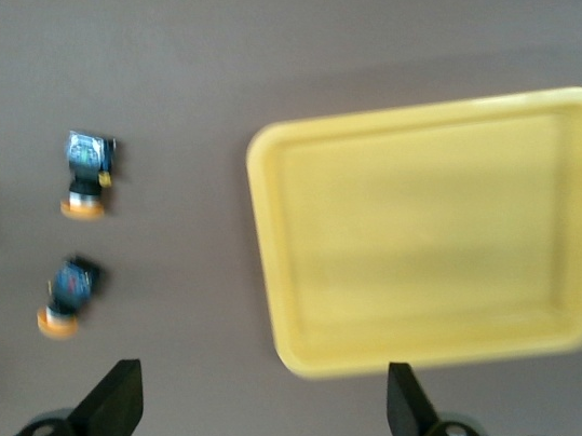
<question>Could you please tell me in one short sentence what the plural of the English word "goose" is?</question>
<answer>The plural of "goose" is "geese".</answer>
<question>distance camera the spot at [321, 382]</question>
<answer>477 mm.</answer>
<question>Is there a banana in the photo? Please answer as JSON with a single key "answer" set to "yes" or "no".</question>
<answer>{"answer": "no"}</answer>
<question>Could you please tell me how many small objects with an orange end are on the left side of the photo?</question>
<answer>There are two small objects with an orange end on the left side.</answer>
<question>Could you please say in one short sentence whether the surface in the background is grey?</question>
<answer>Yes, the surface in the background is grey.</answer>
